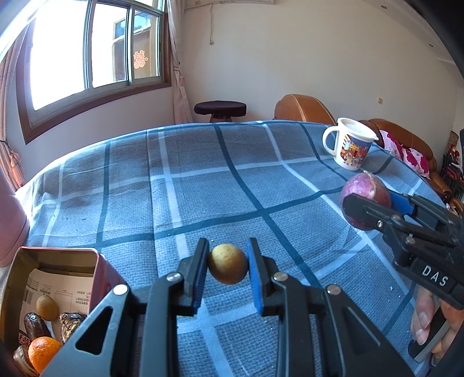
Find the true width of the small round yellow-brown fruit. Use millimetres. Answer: 27
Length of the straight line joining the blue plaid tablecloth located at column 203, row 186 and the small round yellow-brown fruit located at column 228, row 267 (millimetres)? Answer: 168
